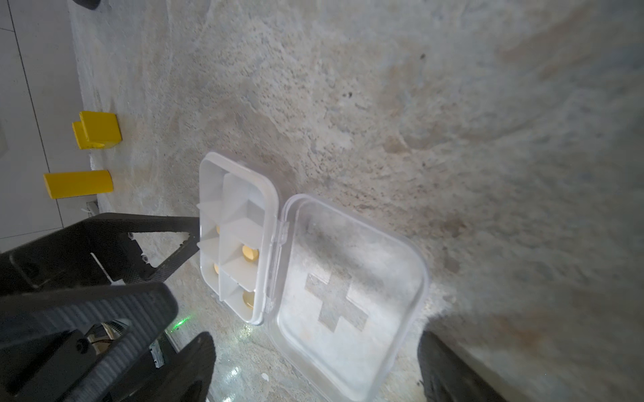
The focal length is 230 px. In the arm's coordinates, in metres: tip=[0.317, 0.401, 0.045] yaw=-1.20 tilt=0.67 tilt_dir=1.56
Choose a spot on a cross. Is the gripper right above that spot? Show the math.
Cross: pixel (336, 303)
Where the gripper would land: (347, 305)
Offset right in the picture ≈ -0.006 m
Offset up in the picture ≈ -0.001 m
Picture right, in the arm's axes = (cos(yaw), sin(yaw)) = (cos(-1.20), sin(-1.20)) = (0.362, -0.932)
Picture up, in the arm's axes = (-sin(yaw), cos(yaw)) = (0.932, 0.362)
Move = offset right × picture right + offset up × picture up = -0.006 × (0.362, -0.932) + (-0.001) × (0.932, 0.362) = (-0.003, 0.005) m
New position = tip + move = (0.317, 0.401) + (-0.003, 0.005) = (0.314, 0.406) m
Distance to move = √((-0.003)² + 0.005²) = 0.006 m
Lined up (within 0.02 m)? 0.006 < 0.02, so yes
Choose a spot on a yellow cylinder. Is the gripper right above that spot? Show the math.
Yellow cylinder: pixel (78, 184)
Where the gripper would land: (347, 305)
Offset right in the picture ≈ -0.380 m
Offset up in the picture ≈ 0.037 m
Picture right, in the arm's axes = (cos(yaw), sin(yaw)) = (cos(-1.20), sin(-1.20)) = (0.362, -0.932)
Picture up, in the arm's axes = (-sin(yaw), cos(yaw)) = (0.932, 0.362)
Move = offset right × picture right + offset up × picture up = -0.380 × (0.362, -0.932) + 0.037 × (0.932, 0.362) = (-0.103, 0.368) m
New position = tip + move = (0.317, 0.401) + (-0.103, 0.368) = (0.214, 0.769) m
Distance to move = √((-0.103)² + 0.368²) = 0.382 m
Lined up (within 0.02 m)? 0.382 ≥ 0.02, so no
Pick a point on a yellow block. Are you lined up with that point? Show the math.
Yellow block: pixel (98, 130)
Where the gripper would land: (347, 305)
Offset right in the picture ≈ -0.301 m
Offset up in the picture ≈ 0.097 m
Picture right, in the arm's axes = (cos(yaw), sin(yaw)) = (cos(-1.20), sin(-1.20)) = (0.362, -0.932)
Picture up, in the arm's axes = (-sin(yaw), cos(yaw)) = (0.932, 0.362)
Move = offset right × picture right + offset up × picture up = -0.301 × (0.362, -0.932) + 0.097 × (0.932, 0.362) = (-0.019, 0.316) m
New position = tip + move = (0.317, 0.401) + (-0.019, 0.316) = (0.298, 0.717) m
Distance to move = √((-0.019)² + 0.316²) = 0.317 m
Lined up (within 0.02 m)? 0.317 ≥ 0.02, so no
